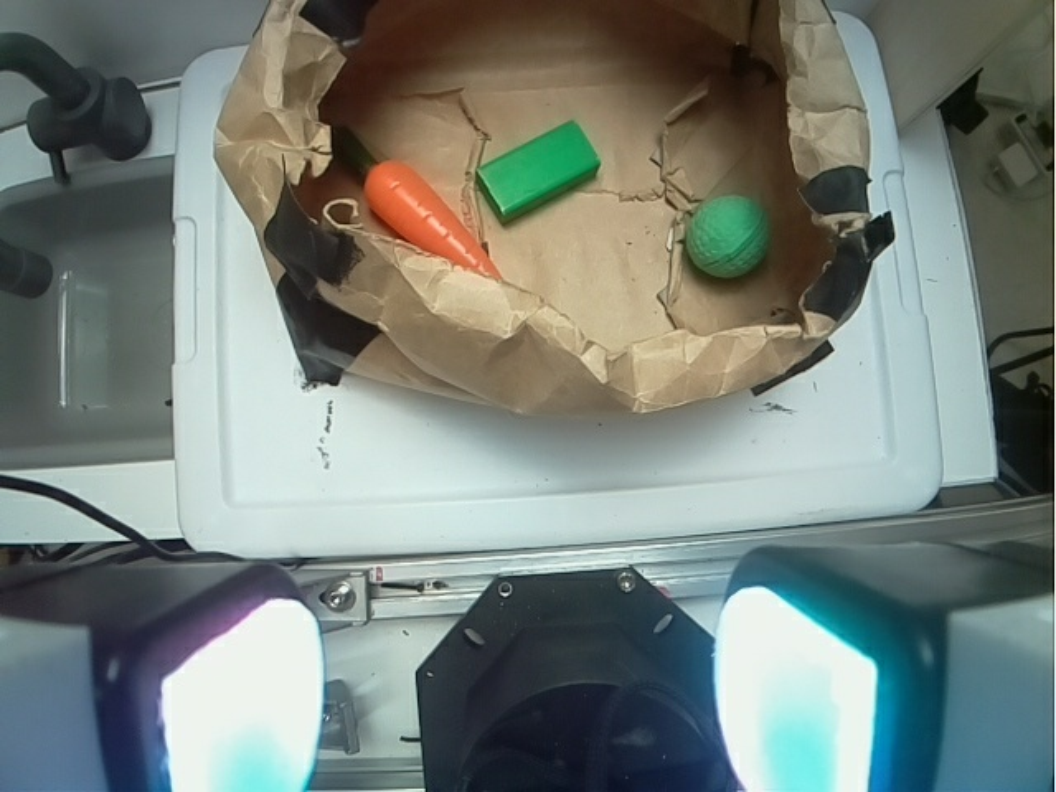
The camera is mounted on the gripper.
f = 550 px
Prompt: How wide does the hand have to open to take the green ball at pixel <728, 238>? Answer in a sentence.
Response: In reality, the green ball at pixel <728, 238> is 1.6 in wide.

